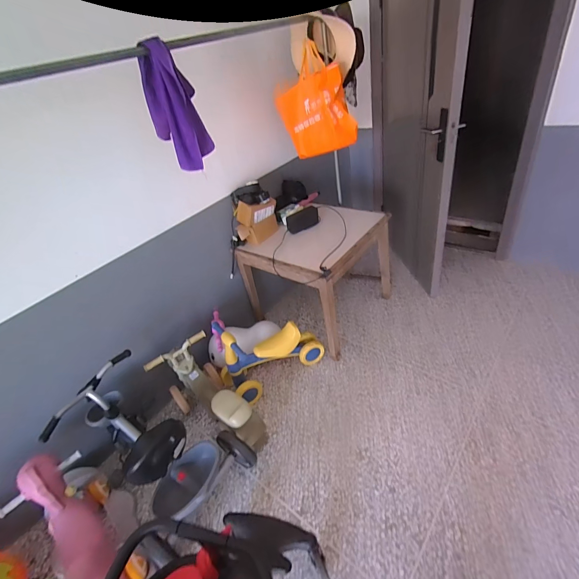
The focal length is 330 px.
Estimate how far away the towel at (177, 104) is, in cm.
110.1
